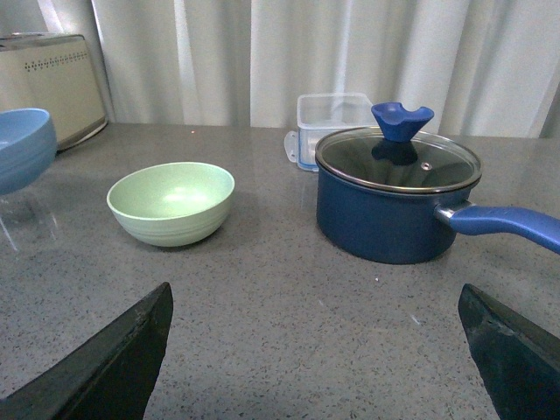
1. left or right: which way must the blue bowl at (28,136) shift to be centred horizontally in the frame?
right
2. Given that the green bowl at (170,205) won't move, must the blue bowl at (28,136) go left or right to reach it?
right
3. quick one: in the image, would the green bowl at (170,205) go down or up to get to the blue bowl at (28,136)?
up
